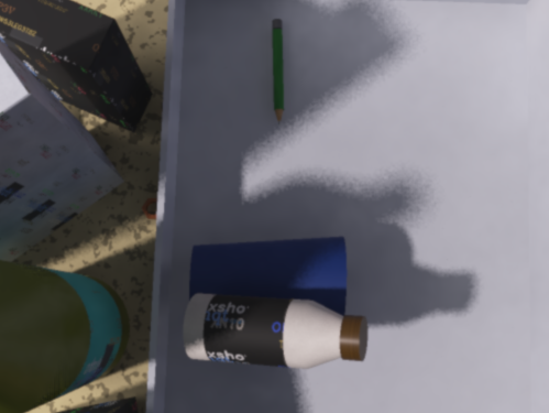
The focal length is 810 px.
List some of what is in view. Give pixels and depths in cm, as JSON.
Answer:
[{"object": "pen", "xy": [277, 67], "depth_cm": 67.3}, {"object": "bottle", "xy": [8, 339], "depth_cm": 39.3}, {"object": "cup", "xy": [274, 270], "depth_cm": 59.4}]

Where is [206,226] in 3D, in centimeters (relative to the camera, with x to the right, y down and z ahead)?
(-5.6, 1.6, 66.5)

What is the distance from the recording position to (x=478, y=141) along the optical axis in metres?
0.678

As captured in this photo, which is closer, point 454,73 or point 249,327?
point 249,327

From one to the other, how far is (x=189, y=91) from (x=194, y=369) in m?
0.227

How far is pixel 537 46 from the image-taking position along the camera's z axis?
2.168 ft

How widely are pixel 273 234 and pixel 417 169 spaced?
0.131m

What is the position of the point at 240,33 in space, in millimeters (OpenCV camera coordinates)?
(-29, -146, 685)

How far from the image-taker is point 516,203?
0.672m

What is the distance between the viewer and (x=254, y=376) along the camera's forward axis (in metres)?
0.651

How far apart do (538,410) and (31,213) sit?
41.0 centimetres

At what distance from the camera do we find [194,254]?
0.606m

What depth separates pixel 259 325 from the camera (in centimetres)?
54.7

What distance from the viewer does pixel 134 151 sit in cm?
67.4

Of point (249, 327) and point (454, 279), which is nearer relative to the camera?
point (249, 327)

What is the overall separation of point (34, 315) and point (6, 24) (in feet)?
0.630

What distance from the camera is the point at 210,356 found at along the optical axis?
0.565m
